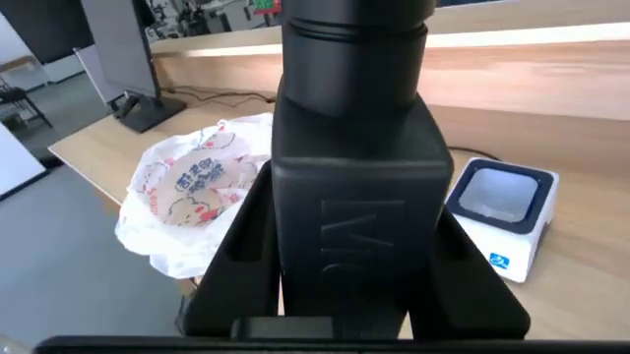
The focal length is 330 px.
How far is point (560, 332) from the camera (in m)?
0.295
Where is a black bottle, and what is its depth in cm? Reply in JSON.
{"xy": [361, 162], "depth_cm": 6.2}
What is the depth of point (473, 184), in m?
0.374
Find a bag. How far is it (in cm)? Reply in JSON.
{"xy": [198, 168], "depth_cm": 64.8}
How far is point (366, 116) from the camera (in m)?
0.070
